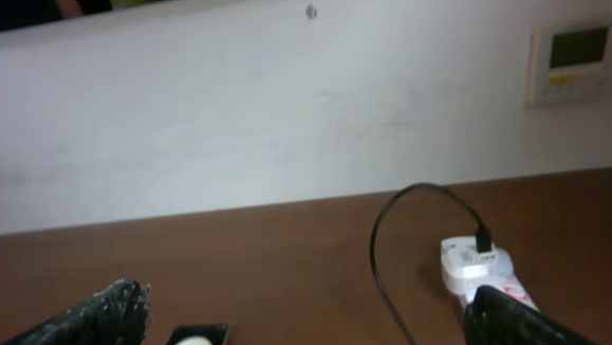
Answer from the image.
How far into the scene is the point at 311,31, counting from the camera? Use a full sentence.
By my estimate, the point at 311,31 is 0.565m from the camera.
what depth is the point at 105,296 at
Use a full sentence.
The z-distance from the camera to the point at 105,296 is 0.080m.
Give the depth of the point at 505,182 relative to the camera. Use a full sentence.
From where the picture was taken, the point at 505,182 is about 0.625m away.
